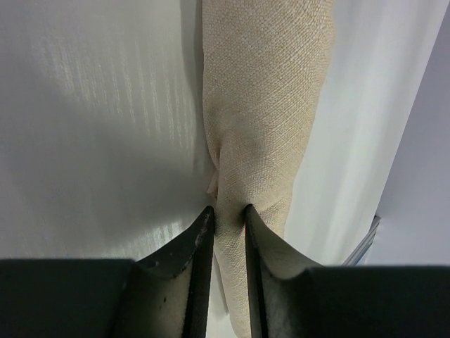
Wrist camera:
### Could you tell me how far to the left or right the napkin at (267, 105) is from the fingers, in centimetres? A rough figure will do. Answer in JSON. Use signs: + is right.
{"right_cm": 2}

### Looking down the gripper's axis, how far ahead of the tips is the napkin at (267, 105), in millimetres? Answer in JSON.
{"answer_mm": 15}

